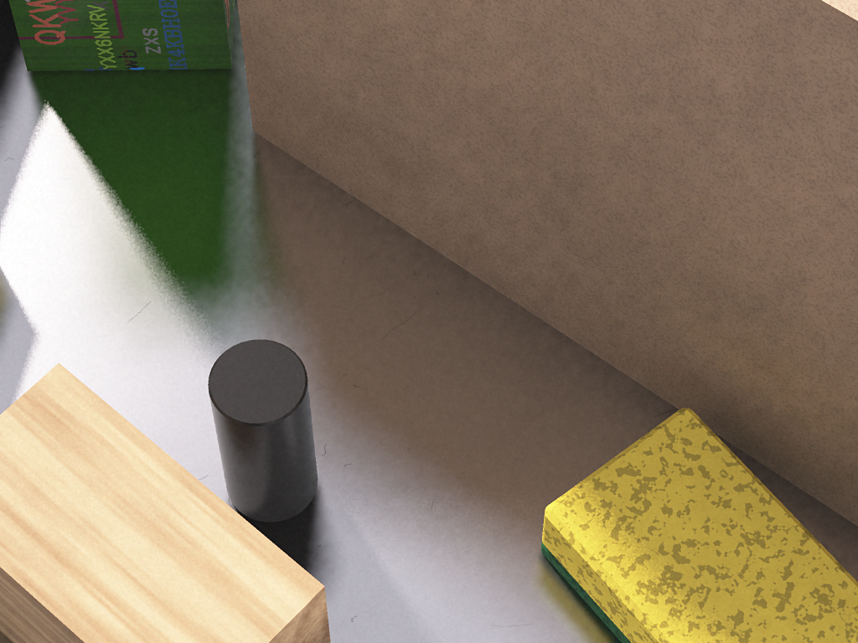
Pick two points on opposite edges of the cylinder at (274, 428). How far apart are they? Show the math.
Physical size: about 2.8 cm
Edges: (217, 436), (311, 424)
Size in pixels = sqrt((311 - 217)^2 + (436 - 424)^2) = 95 px
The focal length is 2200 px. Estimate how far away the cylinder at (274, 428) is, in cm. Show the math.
Distance = focal length * physical size / size in pixels = 2200 * 2.8 / 95 = 64.8 cm
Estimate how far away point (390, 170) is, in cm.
71.8
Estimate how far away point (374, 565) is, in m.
0.680
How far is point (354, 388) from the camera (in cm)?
71.2
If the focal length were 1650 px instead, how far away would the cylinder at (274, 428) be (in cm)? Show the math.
Distance = focal length * physical size / size in pixels = 1650 * 2.8 / 95 = 48.6 cm
